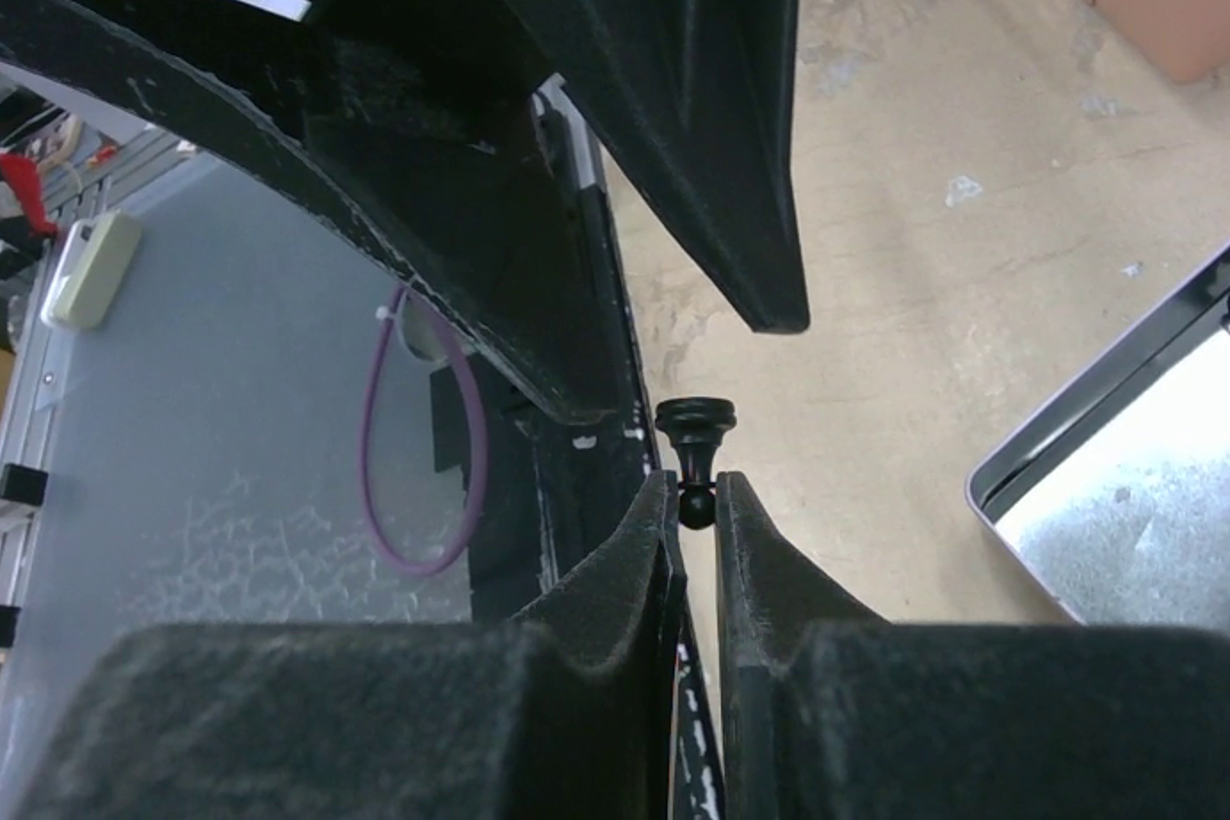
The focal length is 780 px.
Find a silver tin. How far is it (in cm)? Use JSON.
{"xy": [1077, 420], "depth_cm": 30.1}
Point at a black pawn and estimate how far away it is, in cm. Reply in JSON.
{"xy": [695, 440], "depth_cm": 14.6}
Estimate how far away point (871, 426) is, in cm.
34.3
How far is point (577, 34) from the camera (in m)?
0.10
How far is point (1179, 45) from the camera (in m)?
0.32
